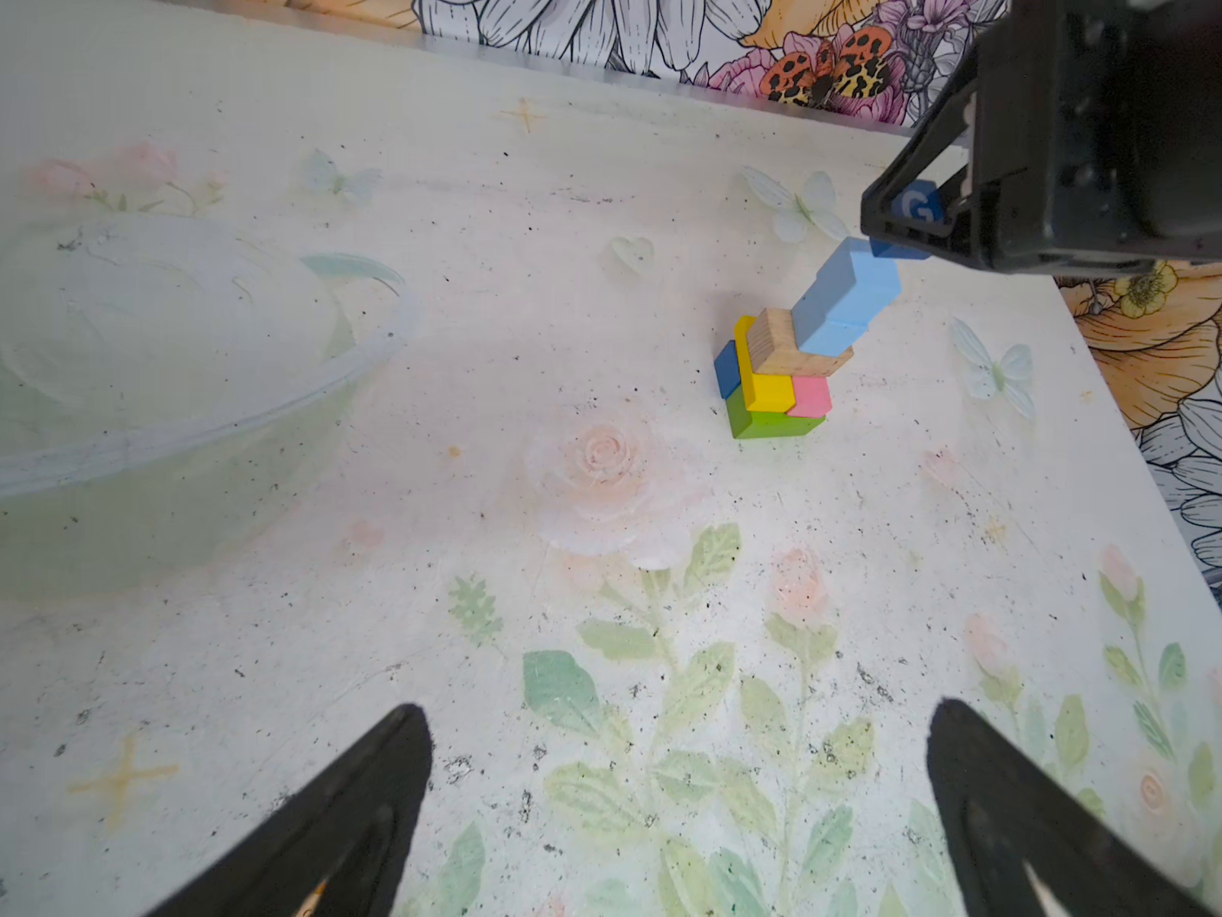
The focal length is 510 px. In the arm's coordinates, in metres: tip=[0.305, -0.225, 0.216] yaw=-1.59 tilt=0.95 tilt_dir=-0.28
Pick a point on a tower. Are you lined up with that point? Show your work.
Tower: at (786, 373)
Going straight down, the gripper lands at: (546, 717)
Gap right in the image ≈ 0.127 m
Gap up in the image ≈ 0.186 m
Image right, in the arm's axes = (cos(yaw), sin(yaw)) = (cos(-1.59), sin(-1.59)) = (-0.019, -1.000)
Image up, in the arm's axes = (-sin(yaw), cos(yaw)) = (1.000, -0.019)
Move = gap right × image right + gap up × image up = 0.127 × (-0.019, -1.000) + 0.186 × (1.000, -0.019) = (0.184, -0.131) m
Goal = tip + move = (0.305, -0.225) + (0.184, -0.131) = (0.489, -0.356) m
Distance to move = √(0.184² + (-0.131)²) = 0.226 m
Lined up (within 0.02 m)? 0.226 ≥ 0.02, so no
